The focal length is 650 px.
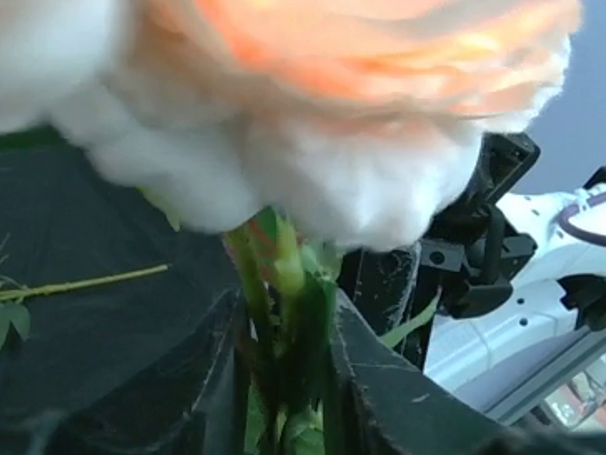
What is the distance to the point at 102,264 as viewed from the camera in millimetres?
724

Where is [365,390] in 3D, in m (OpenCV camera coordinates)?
(0.008, 0.022, 0.088)

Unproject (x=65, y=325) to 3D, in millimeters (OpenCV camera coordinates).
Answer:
(-234, 97, 632)

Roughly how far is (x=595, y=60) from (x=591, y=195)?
0.261 meters

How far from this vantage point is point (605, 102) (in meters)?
0.729

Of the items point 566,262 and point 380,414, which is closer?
point 380,414

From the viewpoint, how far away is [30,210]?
0.714m

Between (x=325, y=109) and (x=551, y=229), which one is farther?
(x=551, y=229)

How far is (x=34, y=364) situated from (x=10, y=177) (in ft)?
0.830

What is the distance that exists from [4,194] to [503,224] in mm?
551

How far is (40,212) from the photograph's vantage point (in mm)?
721

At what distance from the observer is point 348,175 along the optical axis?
0.275 ft

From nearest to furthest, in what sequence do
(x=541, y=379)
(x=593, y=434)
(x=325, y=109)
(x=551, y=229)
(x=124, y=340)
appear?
(x=593, y=434) → (x=325, y=109) → (x=551, y=229) → (x=124, y=340) → (x=541, y=379)

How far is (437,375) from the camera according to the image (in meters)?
0.576

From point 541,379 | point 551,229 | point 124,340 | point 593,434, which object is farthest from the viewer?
point 541,379

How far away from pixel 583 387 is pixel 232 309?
908 millimetres

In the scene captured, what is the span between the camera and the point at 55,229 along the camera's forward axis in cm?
71.6

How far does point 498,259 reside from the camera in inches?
15.29

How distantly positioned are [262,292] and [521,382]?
2.798 feet

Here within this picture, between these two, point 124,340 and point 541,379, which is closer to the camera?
point 124,340

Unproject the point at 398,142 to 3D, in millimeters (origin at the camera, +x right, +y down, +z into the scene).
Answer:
(12, -11, 84)

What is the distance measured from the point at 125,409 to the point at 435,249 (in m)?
0.278

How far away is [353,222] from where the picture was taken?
87 millimetres
